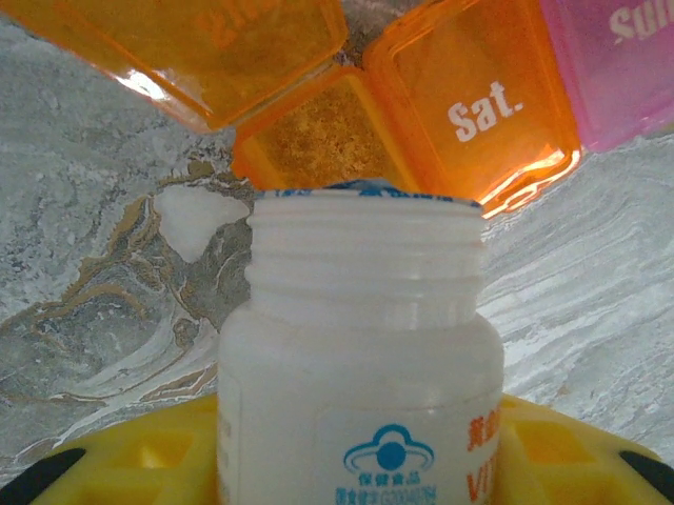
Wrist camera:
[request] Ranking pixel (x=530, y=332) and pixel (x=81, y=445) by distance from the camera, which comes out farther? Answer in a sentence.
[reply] Pixel (x=530, y=332) lies farther out.
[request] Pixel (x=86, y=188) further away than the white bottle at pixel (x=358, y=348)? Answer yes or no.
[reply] yes
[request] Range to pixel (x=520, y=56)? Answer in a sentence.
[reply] I'd say 0.069 m.
